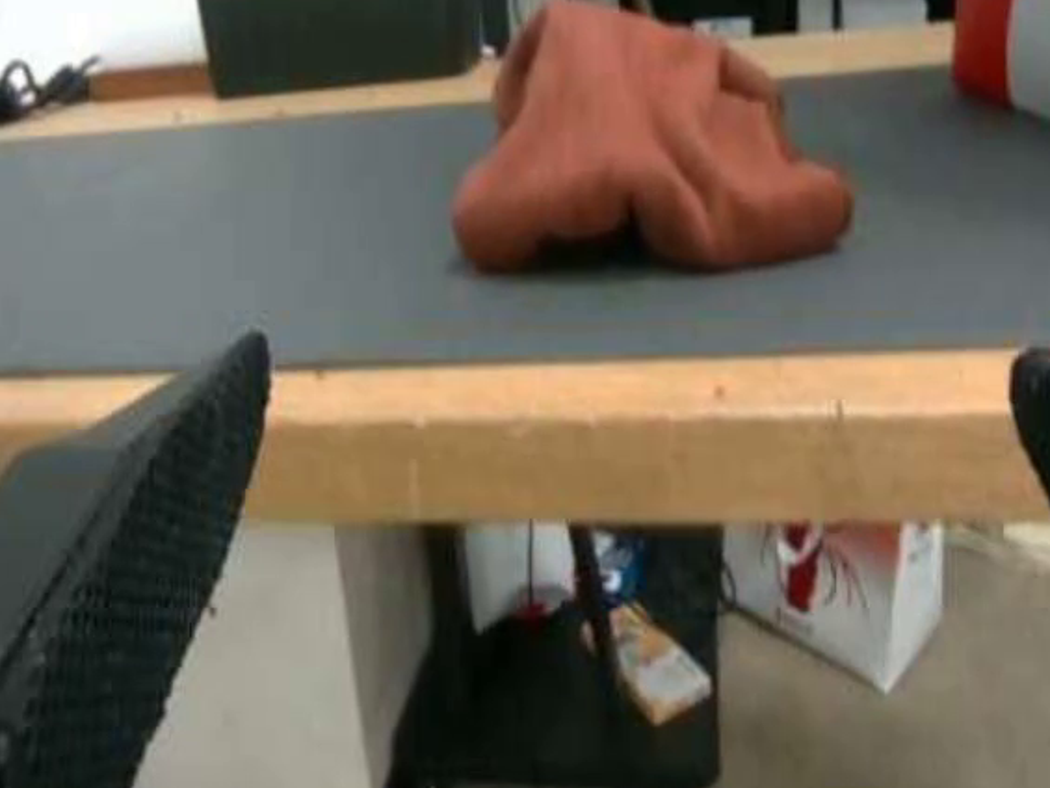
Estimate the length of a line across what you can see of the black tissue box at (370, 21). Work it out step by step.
Physical span ≈ 24.9 cm
Opposite edges: (205, 40), (478, 10)
Apparent span = √((478 - 205)² + (40 - 10)²) = 275 px
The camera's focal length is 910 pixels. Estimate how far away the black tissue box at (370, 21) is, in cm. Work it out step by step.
Depth = focal length · physical span / apparent span = 910 · 24.9 / 275 = 82.4 cm
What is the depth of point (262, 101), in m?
0.800
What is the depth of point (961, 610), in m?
1.462
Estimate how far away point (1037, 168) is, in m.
0.362
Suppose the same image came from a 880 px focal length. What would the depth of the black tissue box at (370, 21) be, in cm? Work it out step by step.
Depth = focal length · physical span / apparent span = 880 · 24.9 / 275 = 79.7 cm
